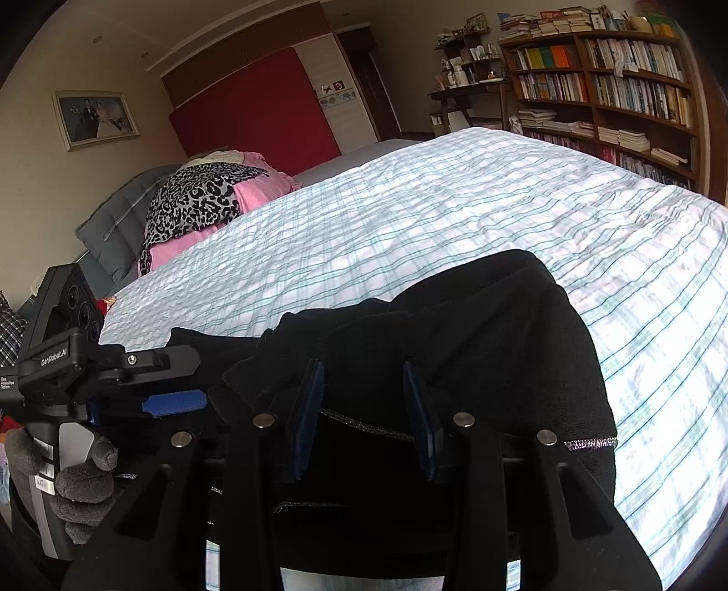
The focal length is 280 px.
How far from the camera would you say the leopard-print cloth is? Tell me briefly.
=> 0.99 m.
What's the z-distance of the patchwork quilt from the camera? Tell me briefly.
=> I don't see a patchwork quilt.
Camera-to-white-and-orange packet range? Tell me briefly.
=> The camera can't see the white-and-orange packet from here.
